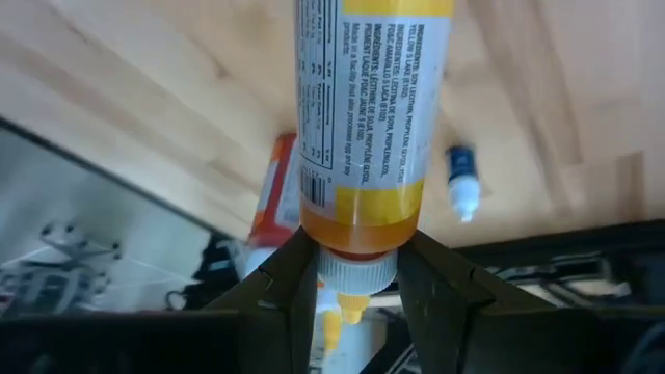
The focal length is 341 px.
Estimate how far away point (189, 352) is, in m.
0.036
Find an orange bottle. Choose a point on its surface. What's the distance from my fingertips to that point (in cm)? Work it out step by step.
Where the fingertips would meet: pixel (364, 244), depth ≈ 10.9 cm
Orange bottle: pixel (366, 115), depth ≈ 7.1 cm
Ahead = object depth - fingertip depth = 7.1 - 10.9 = -3.8 cm
Right of the fingertips ≈ -0.3 cm
Down from the fingertips ≈ -3.3 cm
Straight-line distance = sqrt(ahead^2 + right^2 + down^2) = sqrt((-3.8)^2 + (-0.3)^2 + (-3.3)^2) = 5.0 cm
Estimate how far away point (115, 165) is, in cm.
29.0
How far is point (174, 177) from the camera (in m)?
0.294
